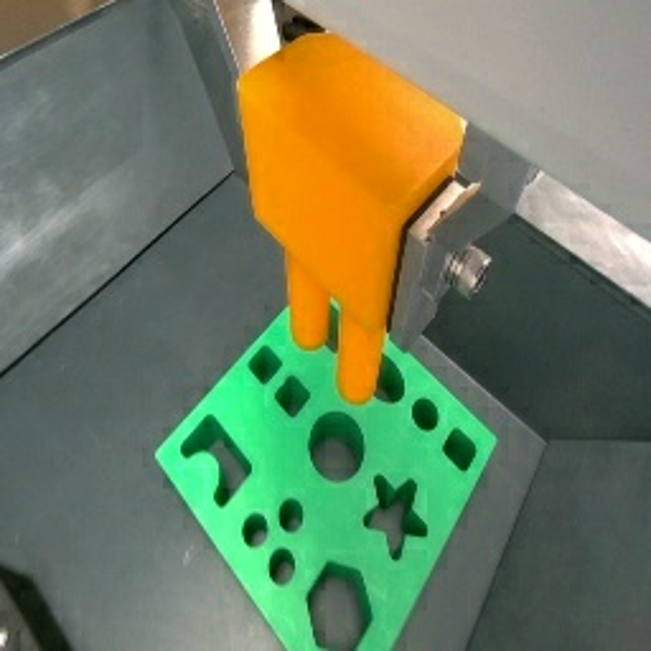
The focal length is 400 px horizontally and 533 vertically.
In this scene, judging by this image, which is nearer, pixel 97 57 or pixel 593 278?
pixel 593 278

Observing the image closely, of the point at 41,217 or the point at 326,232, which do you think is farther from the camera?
the point at 41,217

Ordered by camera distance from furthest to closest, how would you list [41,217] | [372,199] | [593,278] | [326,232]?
[41,217]
[593,278]
[326,232]
[372,199]

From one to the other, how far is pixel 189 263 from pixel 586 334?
0.450m

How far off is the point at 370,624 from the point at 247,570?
0.103 meters

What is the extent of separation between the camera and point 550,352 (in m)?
0.391

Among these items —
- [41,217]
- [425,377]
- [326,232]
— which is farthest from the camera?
[41,217]

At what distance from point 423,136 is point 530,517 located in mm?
368

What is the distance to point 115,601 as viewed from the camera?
352 millimetres

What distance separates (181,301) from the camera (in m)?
0.493

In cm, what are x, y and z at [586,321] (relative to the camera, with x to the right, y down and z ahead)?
(24.4, -0.3, 35.8)

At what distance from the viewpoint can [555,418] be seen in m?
0.413

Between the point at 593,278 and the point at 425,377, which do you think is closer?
the point at 593,278

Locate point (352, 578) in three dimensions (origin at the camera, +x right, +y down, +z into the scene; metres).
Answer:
(0.030, 0.167, 0.348)

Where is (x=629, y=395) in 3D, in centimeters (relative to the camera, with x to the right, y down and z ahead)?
(28.1, 4.7, 35.4)

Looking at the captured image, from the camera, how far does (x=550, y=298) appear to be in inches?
14.67

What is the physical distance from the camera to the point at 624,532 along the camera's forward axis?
0.323 meters

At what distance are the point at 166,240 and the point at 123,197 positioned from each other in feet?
0.214

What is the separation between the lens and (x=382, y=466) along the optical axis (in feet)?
1.195

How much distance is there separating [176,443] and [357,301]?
28.3 cm

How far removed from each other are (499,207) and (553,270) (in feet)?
1.026

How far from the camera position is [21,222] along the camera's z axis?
17.65 inches

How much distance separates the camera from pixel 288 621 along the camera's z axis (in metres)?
0.308
